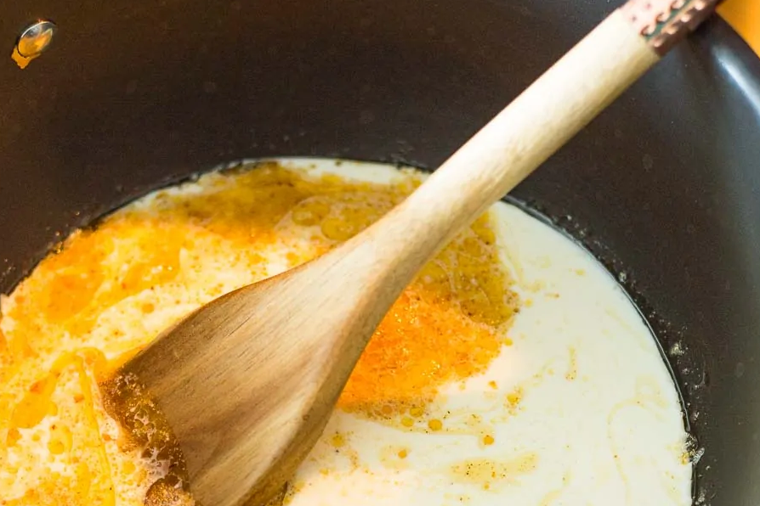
> Quick one: depth of the flat wooden spoon head at column 247, row 385?
53.2 cm.
> Tell me if the spot at pixel column 535, row 390 is nearer to the camera than 30 cm. True or false?
False.
> How far does the camera sit from the spot at pixel column 485, row 100?
58.6 cm.
> What is the depth value of the spot at pixel column 62, row 263?
60.3 cm.
> Estimate the distance from the camera to the spot at pixel column 162, row 42.
57.1 cm.
> Now find how far the spot at pixel column 162, row 42 is from the flat wooden spoon head at column 247, row 385.
11.7 cm.
